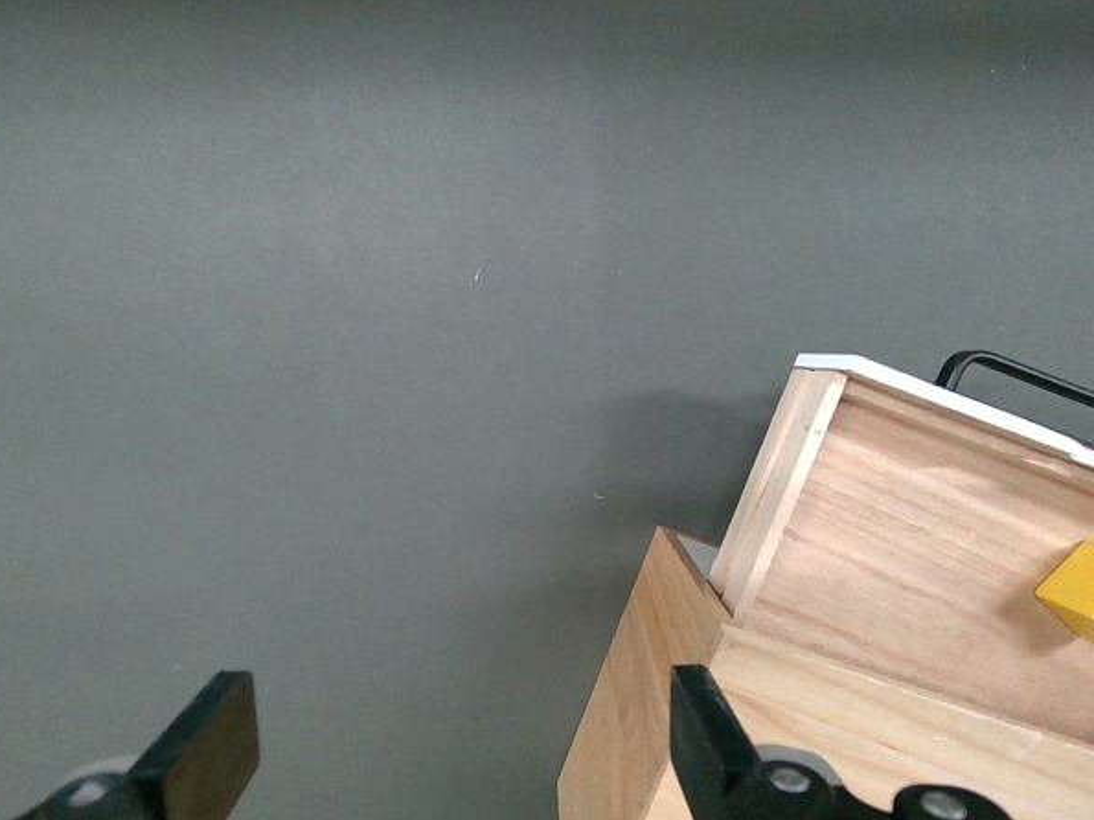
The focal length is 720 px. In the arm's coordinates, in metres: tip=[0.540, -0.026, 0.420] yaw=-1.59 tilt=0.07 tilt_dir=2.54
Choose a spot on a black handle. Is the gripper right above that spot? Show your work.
Black handle: at (1002, 364)
Spot straight below the gripper: (519, 444)
Error right in the image ≈ 0.307 m
Error up in the image ≈ 0.064 m
Image right, in the arm's axes = (cos(yaw), sin(yaw)) = (cos(-1.59), sin(-1.59)) = (-0.019, -1.000)
Image up, in the arm's axes = (-sin(yaw), cos(yaw)) = (1.000, -0.019)
Move = error right · image right + error up · image up = 0.307 · (-0.019, -1.000) + 0.064 · (1.000, -0.019) = (0.058, -0.308) m
New position = tip + move = (0.540, -0.026) + (0.058, -0.308) = (0.598, -0.334) m
Distance to move = √(0.058² + (-0.308)²) = 0.313 m
Lined up (within 0.02 m)? 0.313 ≥ 0.02, so no
